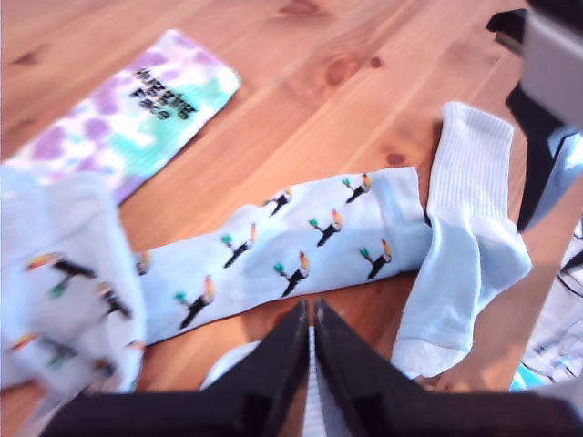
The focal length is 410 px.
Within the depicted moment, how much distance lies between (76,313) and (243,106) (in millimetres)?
176

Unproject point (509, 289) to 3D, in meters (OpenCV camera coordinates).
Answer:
(0.148, 0.046, 0.290)

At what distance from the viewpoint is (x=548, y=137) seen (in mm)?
194

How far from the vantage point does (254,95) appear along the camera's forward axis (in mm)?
308

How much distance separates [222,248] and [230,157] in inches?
2.77

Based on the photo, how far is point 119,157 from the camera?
25.5 cm

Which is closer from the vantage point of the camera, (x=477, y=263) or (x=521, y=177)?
(x=477, y=263)

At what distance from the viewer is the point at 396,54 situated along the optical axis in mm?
363

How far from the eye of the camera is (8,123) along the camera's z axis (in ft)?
0.833

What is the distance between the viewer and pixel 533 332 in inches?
11.11

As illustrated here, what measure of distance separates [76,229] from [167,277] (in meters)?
0.055

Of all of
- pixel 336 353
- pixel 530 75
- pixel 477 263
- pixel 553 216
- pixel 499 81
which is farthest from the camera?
pixel 499 81

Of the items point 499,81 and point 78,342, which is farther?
point 499,81

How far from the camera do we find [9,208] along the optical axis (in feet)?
0.733

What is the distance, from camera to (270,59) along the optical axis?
0.326 m

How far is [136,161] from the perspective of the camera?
257 millimetres

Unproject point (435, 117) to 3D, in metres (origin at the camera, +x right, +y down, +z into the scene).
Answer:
(0.114, -0.088, 0.342)

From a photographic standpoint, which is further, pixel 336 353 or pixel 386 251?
pixel 386 251

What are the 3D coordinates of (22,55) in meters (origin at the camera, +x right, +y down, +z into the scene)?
(-0.185, -0.113, 0.276)

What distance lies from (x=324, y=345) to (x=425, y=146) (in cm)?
26.2

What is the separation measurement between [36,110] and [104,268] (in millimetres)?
121

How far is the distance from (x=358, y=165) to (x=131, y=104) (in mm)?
160

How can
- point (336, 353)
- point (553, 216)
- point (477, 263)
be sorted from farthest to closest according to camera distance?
point (553, 216) > point (477, 263) > point (336, 353)
